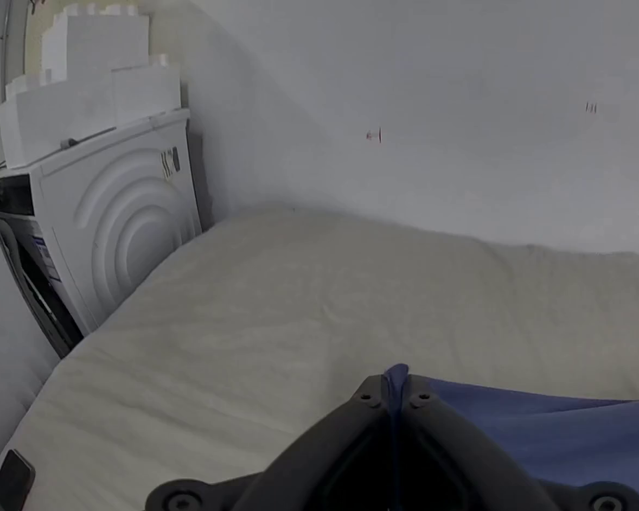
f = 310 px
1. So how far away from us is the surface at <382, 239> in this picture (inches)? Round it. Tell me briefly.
Roughly 33 inches.
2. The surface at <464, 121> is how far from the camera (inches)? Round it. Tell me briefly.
Around 29 inches.
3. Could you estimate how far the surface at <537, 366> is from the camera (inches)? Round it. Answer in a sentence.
The surface at <537, 366> sits about 17 inches away.
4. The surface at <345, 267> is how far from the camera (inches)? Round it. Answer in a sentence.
It's roughly 29 inches from the lens.
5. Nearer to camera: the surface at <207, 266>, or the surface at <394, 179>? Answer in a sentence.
The surface at <207, 266> is nearer.
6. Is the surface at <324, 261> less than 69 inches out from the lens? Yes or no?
Yes.
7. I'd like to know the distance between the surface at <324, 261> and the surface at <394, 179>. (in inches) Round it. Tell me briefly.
Best guess: 14 inches.
